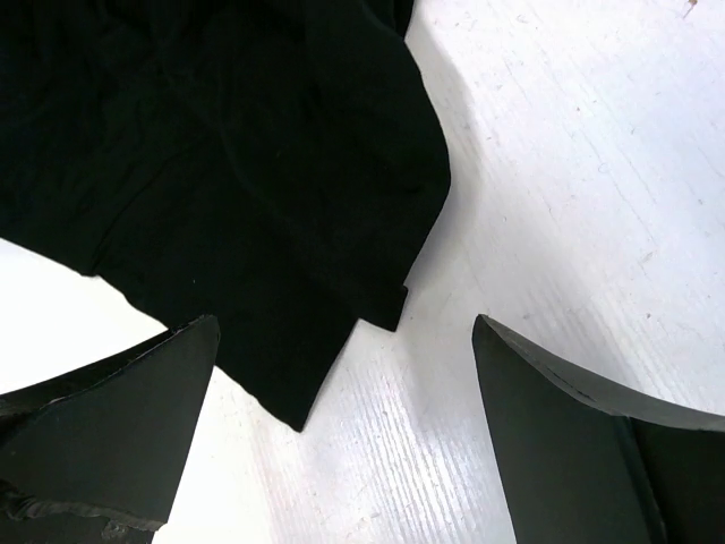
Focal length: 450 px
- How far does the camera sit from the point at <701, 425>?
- About 65 mm.
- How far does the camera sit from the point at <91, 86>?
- About 340 mm.
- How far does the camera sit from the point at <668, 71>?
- About 208 mm.
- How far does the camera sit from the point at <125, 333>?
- About 315 mm.
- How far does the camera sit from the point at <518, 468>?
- About 110 mm.
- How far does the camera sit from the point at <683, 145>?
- About 201 mm.
